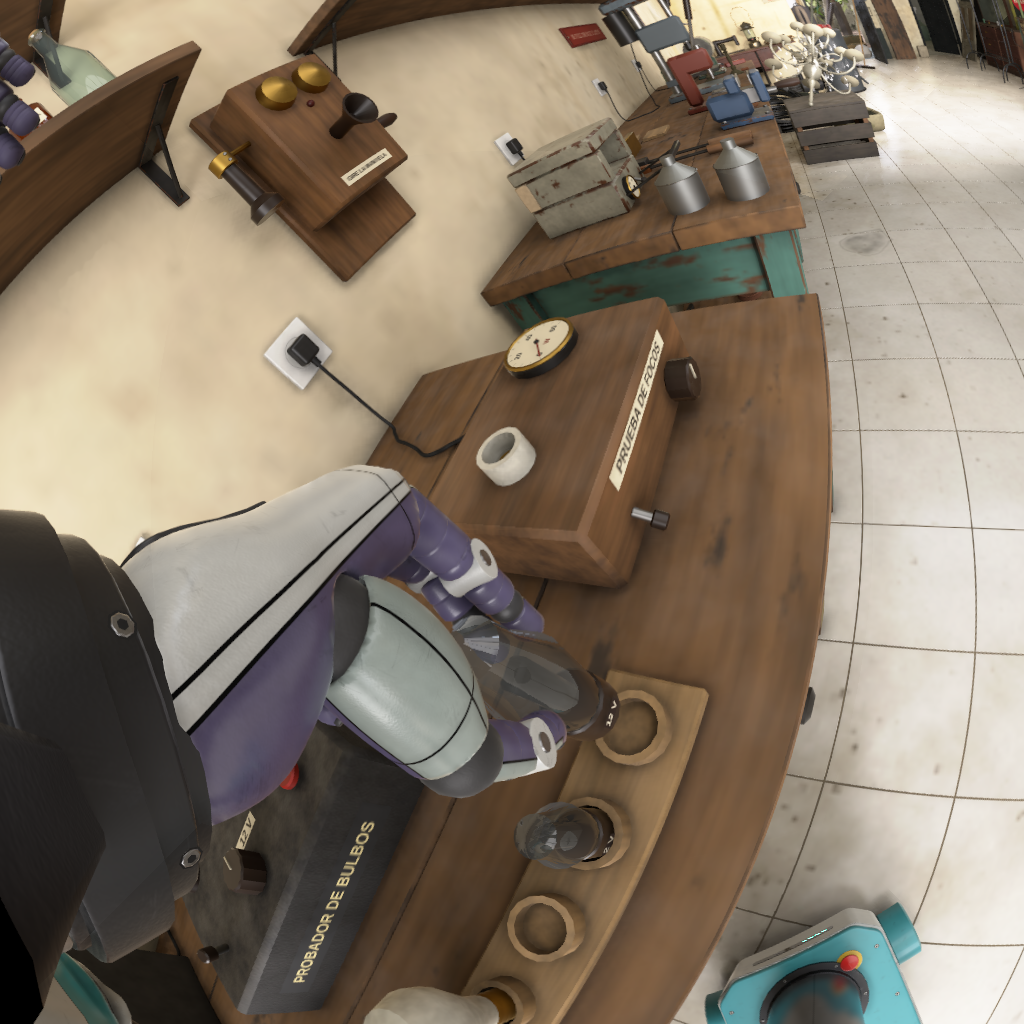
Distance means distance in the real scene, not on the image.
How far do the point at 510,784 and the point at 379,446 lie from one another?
1.884 ft

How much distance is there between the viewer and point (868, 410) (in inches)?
43.68

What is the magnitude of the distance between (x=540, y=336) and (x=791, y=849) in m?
1.092

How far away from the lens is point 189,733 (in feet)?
0.138

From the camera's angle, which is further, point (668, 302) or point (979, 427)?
point (979, 427)

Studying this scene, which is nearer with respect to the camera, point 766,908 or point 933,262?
point 766,908

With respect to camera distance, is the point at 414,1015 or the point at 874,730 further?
the point at 874,730

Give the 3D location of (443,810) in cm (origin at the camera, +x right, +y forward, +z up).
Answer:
(-5.3, 30.3, -23.2)

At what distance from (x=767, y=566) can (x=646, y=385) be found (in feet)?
0.544

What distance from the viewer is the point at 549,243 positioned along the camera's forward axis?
33.98 inches

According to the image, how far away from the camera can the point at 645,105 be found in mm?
1567

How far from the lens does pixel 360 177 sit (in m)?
0.547

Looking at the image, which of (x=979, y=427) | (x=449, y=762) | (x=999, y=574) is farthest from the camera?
(x=979, y=427)

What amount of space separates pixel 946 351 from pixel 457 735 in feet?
6.017

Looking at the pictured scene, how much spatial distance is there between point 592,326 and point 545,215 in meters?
0.598

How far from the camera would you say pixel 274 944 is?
0.201m

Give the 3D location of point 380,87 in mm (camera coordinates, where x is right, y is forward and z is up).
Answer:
(-276, 646, 892)

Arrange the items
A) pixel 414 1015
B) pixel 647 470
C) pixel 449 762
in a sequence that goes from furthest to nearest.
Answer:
pixel 647 470, pixel 414 1015, pixel 449 762

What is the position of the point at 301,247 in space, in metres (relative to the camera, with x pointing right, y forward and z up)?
(-0.337, 0.599, 0.423)

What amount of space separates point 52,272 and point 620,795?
81.7cm

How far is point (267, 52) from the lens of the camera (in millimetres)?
452

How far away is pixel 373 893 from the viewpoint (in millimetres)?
274

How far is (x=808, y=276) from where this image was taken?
1548 millimetres
